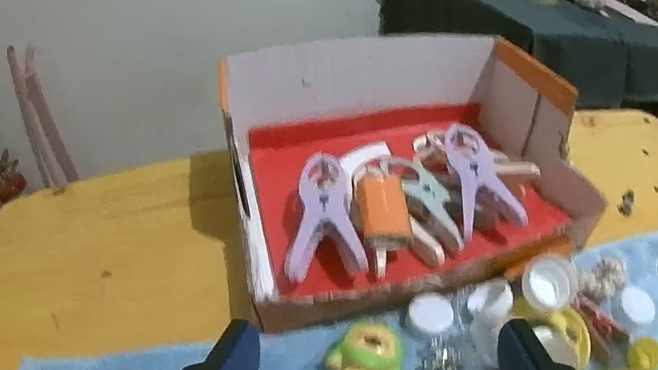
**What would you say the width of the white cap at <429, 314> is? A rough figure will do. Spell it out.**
thirty-one millimetres

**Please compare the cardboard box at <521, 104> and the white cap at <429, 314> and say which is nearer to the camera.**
the white cap

